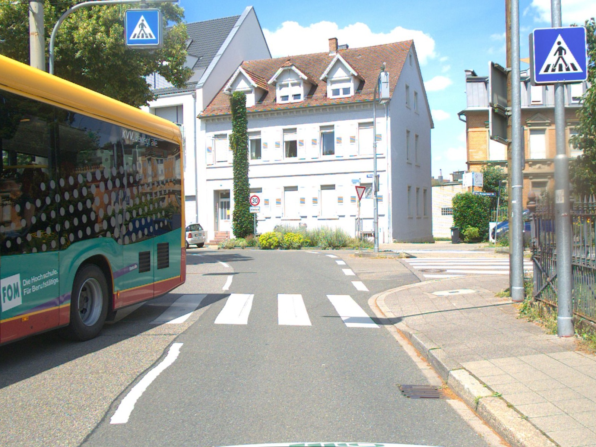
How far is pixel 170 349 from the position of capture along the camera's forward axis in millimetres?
7117

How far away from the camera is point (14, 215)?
645 cm

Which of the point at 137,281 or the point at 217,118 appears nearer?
the point at 137,281

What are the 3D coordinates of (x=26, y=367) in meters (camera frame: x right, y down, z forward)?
(-2.83, 1.42, 6.30)

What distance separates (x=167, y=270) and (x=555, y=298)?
591 cm

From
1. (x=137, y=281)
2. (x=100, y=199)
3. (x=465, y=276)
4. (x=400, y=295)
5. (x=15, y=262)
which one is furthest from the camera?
(x=465, y=276)

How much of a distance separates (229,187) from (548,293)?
34.3m

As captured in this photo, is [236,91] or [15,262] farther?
[236,91]

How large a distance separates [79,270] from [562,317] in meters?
5.86

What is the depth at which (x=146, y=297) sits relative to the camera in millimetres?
9175

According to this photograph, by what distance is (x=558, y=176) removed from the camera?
34.3 ft

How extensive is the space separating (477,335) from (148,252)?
499 cm

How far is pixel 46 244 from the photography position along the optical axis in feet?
22.0

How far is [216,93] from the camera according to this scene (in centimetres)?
4316

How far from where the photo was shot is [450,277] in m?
15.2

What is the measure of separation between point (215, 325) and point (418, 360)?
314 cm

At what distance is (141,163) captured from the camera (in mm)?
9017

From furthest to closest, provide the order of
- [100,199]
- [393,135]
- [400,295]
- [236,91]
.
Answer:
[236,91] → [393,135] → [400,295] → [100,199]

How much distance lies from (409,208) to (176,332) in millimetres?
34244

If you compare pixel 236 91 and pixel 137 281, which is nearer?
pixel 137 281

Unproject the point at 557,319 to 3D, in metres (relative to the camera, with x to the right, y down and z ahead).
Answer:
(3.38, 1.19, 7.81)

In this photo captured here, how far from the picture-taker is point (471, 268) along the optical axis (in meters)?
17.1

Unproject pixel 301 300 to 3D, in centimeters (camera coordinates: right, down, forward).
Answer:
(6, 139, 1134)
